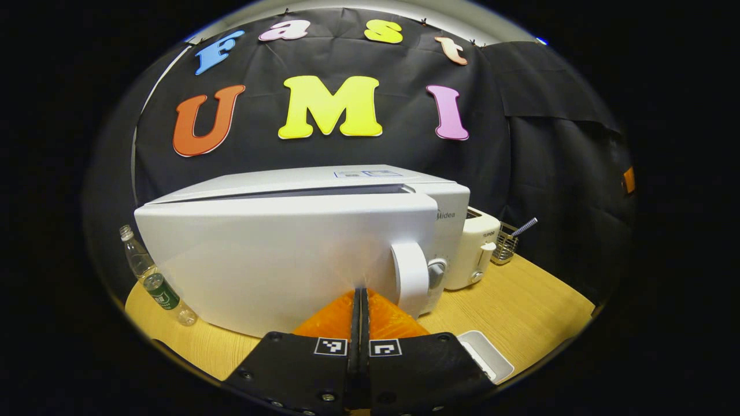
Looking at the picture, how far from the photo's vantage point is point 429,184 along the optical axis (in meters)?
0.170

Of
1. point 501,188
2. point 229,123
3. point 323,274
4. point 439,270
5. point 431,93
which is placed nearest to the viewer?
point 323,274

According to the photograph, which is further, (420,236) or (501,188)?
(501,188)

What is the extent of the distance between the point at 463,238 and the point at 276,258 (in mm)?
260

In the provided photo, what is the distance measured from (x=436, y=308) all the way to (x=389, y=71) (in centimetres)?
85.4

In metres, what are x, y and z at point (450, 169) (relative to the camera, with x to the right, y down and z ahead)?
(0.324, -0.188, 0.658)

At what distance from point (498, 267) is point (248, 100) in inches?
36.69

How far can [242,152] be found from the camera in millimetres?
457

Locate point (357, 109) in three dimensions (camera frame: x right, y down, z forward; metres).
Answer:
(-0.036, -0.393, 0.540)

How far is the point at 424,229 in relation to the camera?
0.134 metres

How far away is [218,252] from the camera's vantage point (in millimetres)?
107

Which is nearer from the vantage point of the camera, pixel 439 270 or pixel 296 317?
pixel 296 317

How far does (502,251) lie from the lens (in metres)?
0.356

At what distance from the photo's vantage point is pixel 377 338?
74 mm

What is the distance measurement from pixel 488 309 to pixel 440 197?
0.939 ft

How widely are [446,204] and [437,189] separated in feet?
0.063

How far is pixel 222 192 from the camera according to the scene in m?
0.127

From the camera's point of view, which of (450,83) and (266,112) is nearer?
(266,112)

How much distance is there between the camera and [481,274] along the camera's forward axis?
11.44 inches

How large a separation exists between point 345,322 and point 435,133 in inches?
27.67

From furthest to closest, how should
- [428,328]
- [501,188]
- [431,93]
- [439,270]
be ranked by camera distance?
1. [501,188]
2. [431,93]
3. [428,328]
4. [439,270]

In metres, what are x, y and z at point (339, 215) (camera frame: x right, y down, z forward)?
(-0.018, 0.003, 0.118)

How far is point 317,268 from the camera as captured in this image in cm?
12.7
